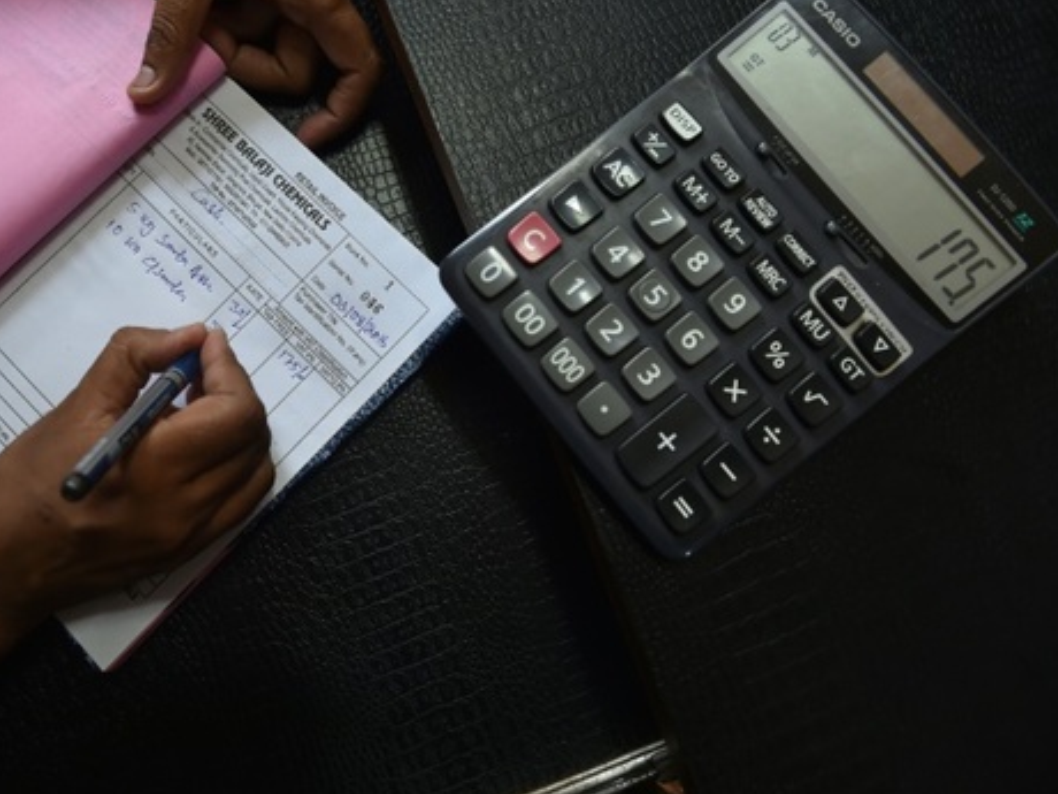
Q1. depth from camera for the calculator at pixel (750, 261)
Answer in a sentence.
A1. The calculator at pixel (750, 261) appears at a camera distance of 46.7 cm.

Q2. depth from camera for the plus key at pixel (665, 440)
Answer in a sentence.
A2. The plus key at pixel (665, 440) appears at a camera distance of 45.5 cm.

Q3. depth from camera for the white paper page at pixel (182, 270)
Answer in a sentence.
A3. The white paper page at pixel (182, 270) appears at a camera distance of 51.4 cm.

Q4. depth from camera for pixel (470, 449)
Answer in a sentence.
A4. Pixel (470, 449) appears at a camera distance of 49.9 cm.

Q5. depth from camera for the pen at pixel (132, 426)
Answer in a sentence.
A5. The pen at pixel (132, 426) appears at a camera distance of 45.4 cm.

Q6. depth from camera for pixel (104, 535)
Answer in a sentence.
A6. Pixel (104, 535) appears at a camera distance of 47.0 cm.

